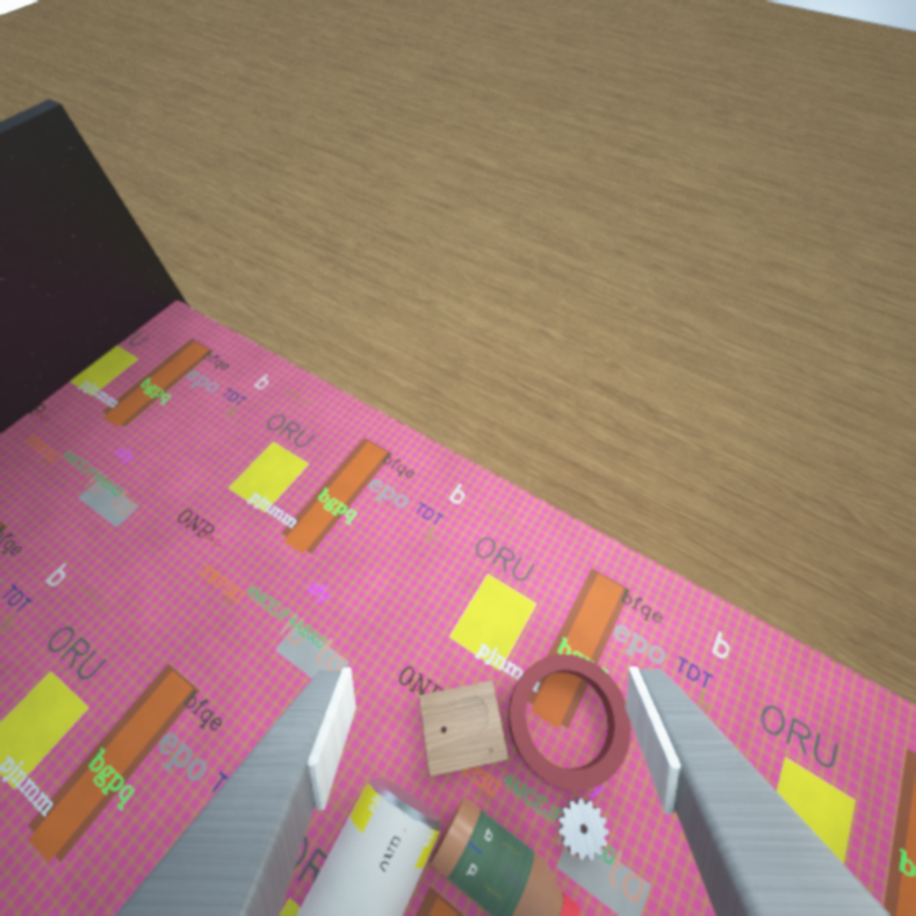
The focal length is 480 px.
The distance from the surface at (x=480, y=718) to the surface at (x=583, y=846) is 11.9cm.
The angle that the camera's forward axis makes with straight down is 30°.
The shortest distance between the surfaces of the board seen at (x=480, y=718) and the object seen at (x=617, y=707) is 0.7cm.
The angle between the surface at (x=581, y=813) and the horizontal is 2°.
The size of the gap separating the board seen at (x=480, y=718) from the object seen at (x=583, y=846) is 5.6cm.
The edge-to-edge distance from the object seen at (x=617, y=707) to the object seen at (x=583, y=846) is 0.7cm.
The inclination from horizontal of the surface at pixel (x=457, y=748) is 0°.
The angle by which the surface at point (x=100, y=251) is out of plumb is 0°.
